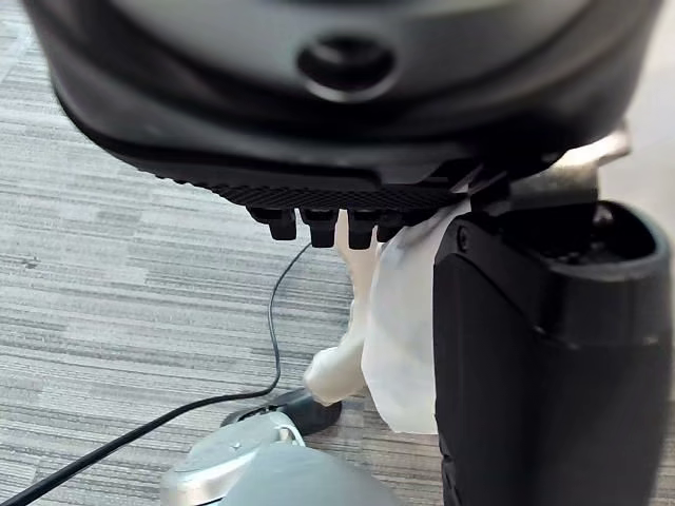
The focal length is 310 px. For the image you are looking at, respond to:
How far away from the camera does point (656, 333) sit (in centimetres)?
4.0

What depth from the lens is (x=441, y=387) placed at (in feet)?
0.230

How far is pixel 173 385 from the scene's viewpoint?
533 millimetres

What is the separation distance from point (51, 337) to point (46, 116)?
19.73 inches

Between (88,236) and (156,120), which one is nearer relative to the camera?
(156,120)

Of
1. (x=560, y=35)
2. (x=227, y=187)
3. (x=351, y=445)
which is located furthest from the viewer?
(x=351, y=445)

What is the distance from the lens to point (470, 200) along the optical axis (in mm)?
61

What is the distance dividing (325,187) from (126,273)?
0.668 meters

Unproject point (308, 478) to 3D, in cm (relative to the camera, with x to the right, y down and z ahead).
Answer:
(-2.9, 14.1, 21.3)

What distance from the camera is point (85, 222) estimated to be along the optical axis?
1.995 feet

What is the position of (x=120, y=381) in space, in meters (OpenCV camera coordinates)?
(-0.392, 0.188, 0.531)

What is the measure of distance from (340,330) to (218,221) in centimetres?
32.4

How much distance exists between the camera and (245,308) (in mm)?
577

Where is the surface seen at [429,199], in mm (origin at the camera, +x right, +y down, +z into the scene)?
(17, -15, 68)

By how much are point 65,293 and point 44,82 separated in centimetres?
53.6

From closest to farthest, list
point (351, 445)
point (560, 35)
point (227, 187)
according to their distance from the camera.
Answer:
point (560, 35), point (227, 187), point (351, 445)

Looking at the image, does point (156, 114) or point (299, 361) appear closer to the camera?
point (156, 114)

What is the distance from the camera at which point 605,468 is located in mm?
49

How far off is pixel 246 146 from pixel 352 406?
21.77 inches

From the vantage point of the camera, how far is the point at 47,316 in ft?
1.817

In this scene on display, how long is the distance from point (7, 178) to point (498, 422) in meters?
0.958

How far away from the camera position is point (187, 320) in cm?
56.5

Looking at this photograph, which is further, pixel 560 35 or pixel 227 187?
pixel 227 187
